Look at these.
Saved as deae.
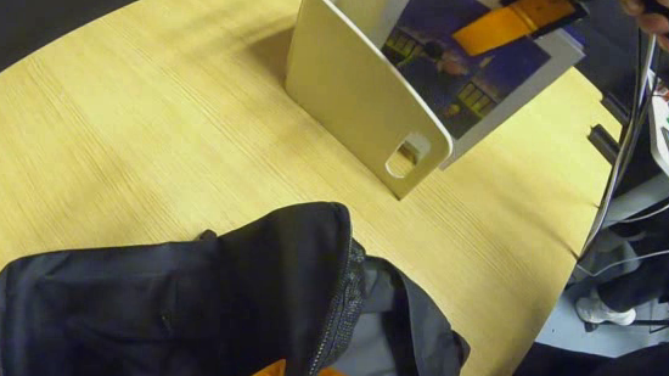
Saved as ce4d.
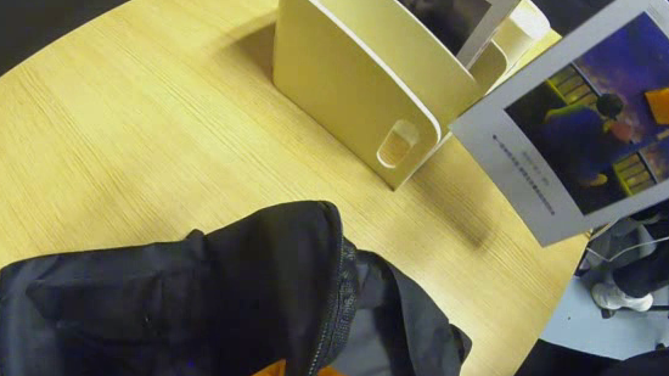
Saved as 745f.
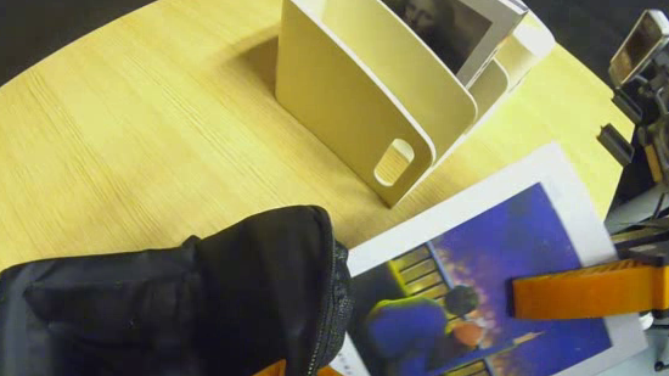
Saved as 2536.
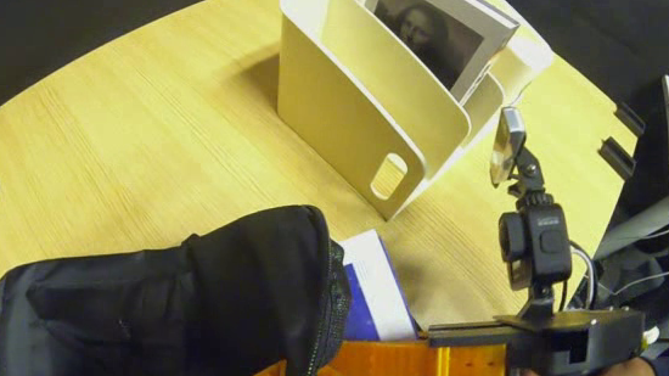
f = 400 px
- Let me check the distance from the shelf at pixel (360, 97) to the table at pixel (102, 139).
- 13.6 inches
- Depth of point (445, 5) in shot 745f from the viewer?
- 13.9 inches
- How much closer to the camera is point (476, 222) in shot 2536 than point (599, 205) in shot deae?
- 3.9 inches
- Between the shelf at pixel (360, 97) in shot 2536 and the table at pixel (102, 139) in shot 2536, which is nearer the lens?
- the shelf
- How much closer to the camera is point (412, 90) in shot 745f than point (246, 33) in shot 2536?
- 6.6 inches
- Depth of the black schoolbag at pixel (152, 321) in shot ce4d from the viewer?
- 11.2 inches
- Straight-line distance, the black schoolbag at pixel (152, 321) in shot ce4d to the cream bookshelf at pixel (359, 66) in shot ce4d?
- 12.5 inches
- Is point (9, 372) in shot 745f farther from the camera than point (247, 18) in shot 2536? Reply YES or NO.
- NO
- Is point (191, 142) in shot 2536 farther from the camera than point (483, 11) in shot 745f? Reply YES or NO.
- YES
